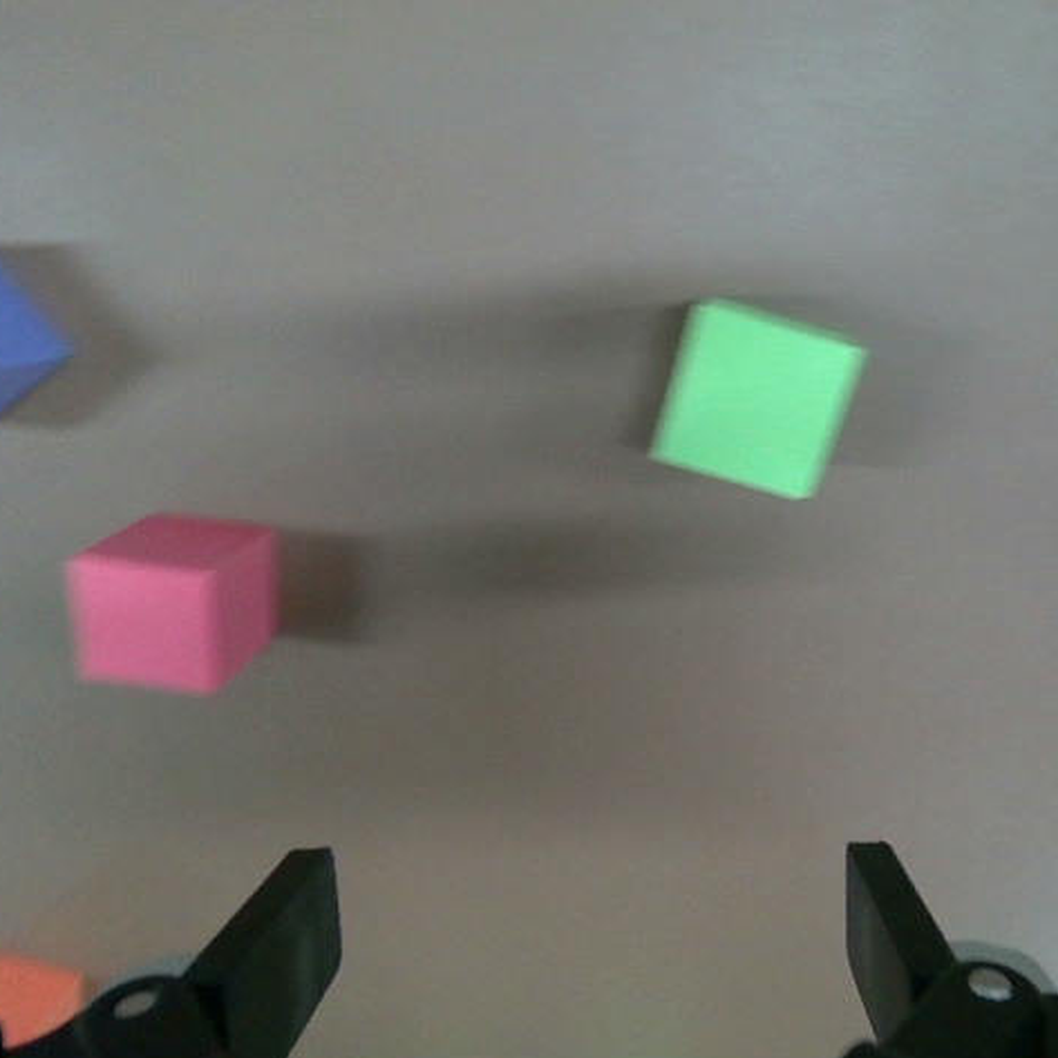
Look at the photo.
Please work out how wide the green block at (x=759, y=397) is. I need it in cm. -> 6.5 cm
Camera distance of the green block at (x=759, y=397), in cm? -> 32.6 cm
